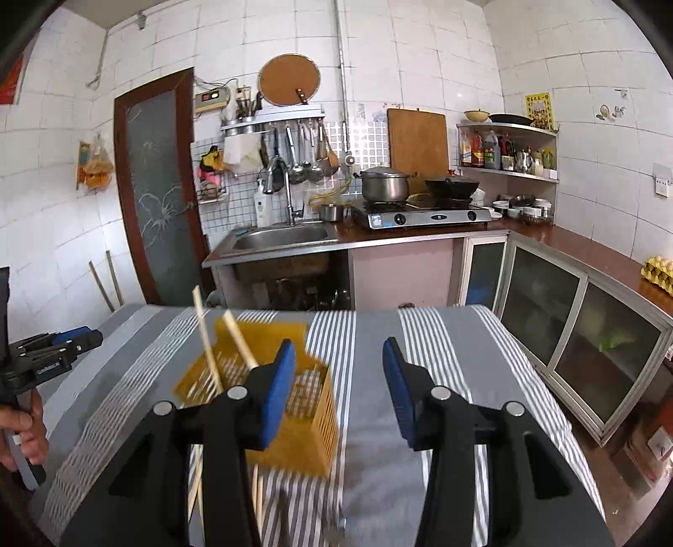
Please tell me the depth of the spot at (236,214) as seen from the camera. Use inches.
about 58 in
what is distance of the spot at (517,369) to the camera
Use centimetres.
about 34 cm
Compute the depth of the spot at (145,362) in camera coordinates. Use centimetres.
about 41 cm
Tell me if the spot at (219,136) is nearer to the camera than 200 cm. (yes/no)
yes
